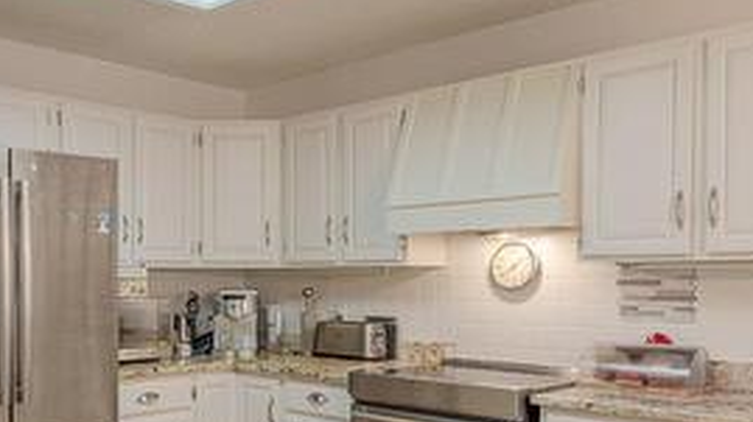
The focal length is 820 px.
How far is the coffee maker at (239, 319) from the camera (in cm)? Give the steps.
Edges: (237, 289), (237, 358)
Physical size ≈ 37.0 cm
Apparent size = 358 - 289 = 69 px
Depth = focal length × physical size / apparent size = 820 × 37.0 / 69 = 439.7 cm
